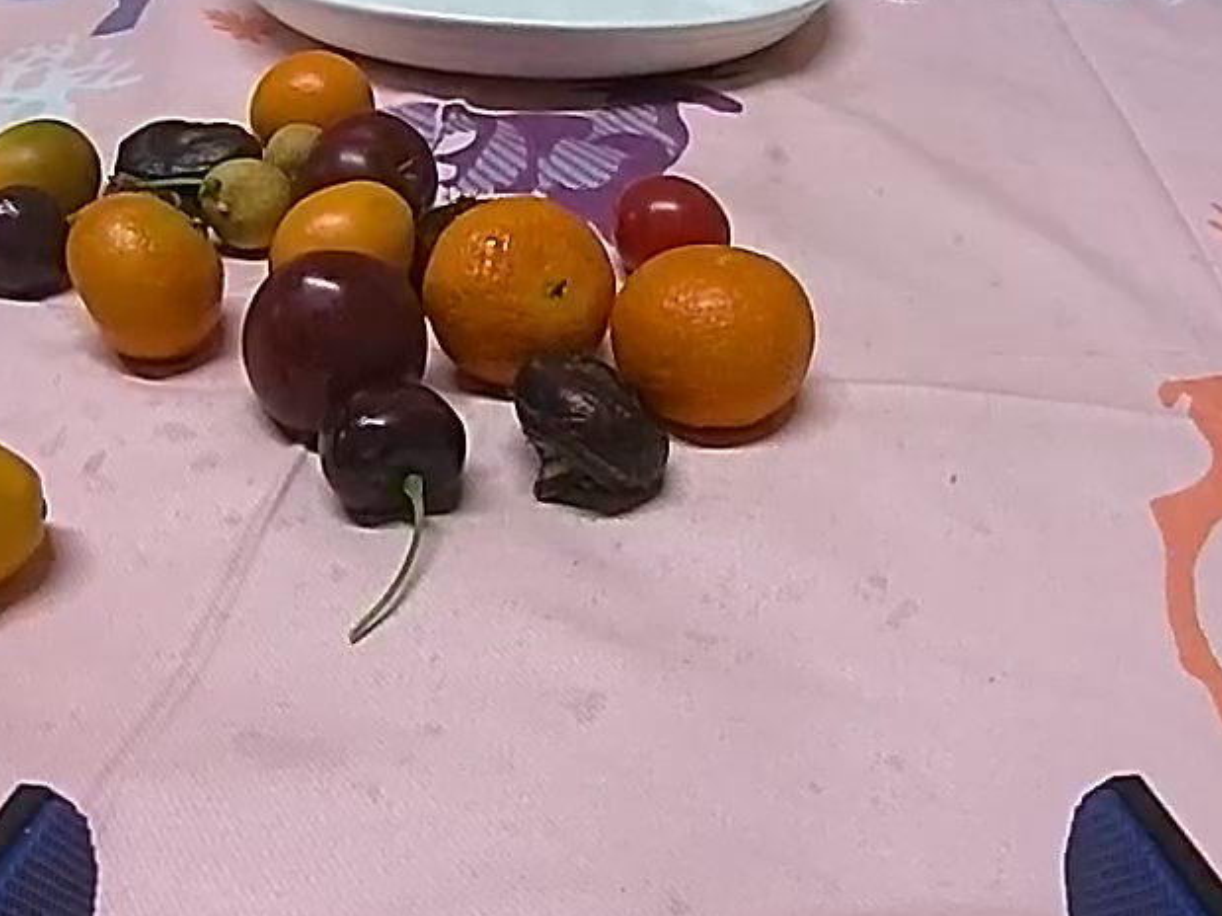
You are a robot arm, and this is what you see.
How far off is the dark fruit near 330,324 from whoever took this picture?
Its depth is about 25 centimeters.
How much distance separates the camera from the orange fruit near 713,332?
Estimated at 26 centimeters.
For a two-finger grasp, how wide is the dark fruit near 330,324?
I'd estimate 4 centimeters.
gripper aperture needed for the orange fruit near 713,332?
I'd put it at 4 centimeters.
